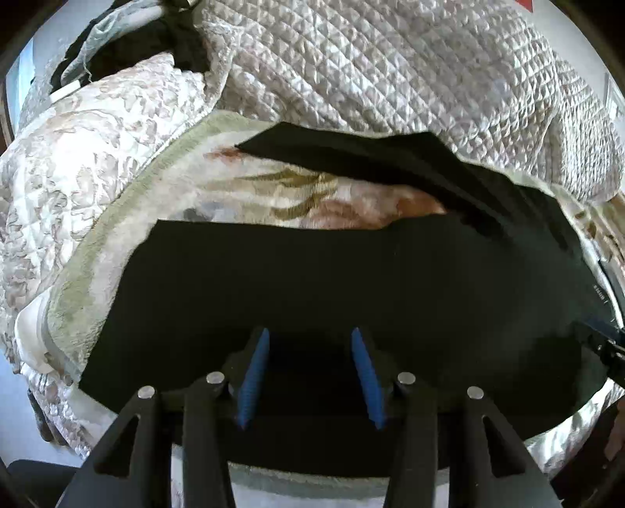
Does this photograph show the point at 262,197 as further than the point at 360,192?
No

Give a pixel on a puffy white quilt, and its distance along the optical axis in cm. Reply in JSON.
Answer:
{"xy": [391, 70], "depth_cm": 32.8}

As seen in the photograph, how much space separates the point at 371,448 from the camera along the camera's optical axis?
0.093 metres

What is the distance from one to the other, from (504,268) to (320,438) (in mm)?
209

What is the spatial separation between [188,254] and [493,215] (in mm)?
305

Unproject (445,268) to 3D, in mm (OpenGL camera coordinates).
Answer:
(105, 0, -164)

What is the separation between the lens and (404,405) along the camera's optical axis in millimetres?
64

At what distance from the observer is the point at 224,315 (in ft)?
0.446

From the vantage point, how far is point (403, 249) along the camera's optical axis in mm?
177

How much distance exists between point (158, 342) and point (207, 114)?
414 mm

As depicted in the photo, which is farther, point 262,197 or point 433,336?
point 262,197

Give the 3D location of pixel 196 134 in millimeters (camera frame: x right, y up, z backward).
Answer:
(-175, 209, -303)

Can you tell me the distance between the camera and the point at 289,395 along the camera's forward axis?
0.111m

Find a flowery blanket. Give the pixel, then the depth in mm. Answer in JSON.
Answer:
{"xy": [297, 187], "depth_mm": 248}

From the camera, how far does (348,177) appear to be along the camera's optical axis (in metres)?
0.266

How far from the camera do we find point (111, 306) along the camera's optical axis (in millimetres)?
131

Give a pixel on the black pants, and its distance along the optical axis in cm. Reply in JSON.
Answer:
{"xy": [313, 273], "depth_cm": 16.1}

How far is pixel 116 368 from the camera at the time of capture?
10.2 centimetres

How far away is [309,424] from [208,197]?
209mm

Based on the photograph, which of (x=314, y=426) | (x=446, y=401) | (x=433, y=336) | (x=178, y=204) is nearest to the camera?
(x=446, y=401)
